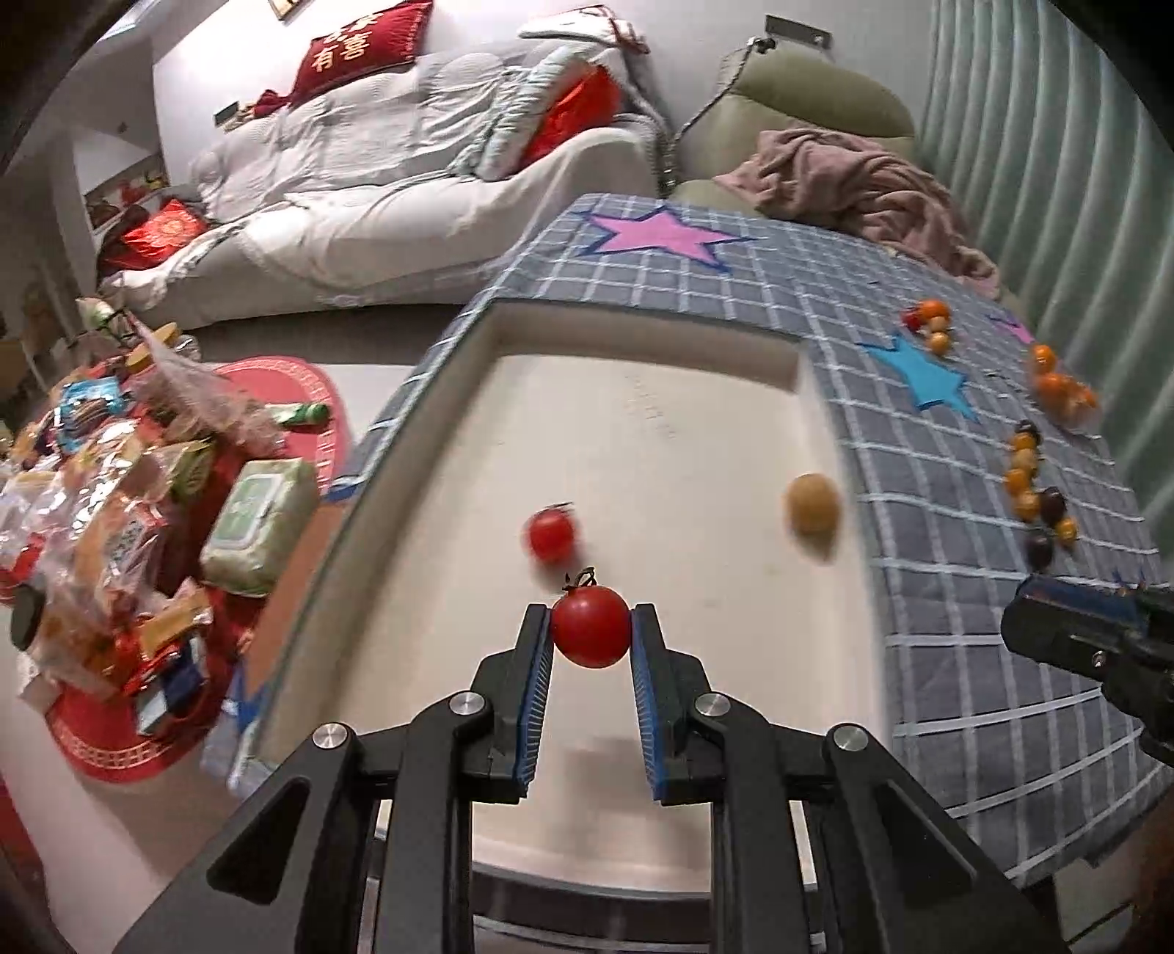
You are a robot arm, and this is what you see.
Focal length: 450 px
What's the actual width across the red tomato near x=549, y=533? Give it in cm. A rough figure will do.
Roughly 2 cm.

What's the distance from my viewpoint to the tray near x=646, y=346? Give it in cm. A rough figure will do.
Roughly 28 cm.

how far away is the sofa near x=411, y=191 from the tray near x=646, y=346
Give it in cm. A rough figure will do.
Roughly 112 cm.

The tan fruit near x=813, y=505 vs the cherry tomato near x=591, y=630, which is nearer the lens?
The cherry tomato.

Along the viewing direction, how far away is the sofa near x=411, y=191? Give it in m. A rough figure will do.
Roughly 0.94 m.

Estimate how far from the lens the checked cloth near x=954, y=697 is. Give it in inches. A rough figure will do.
Roughly 6 in.

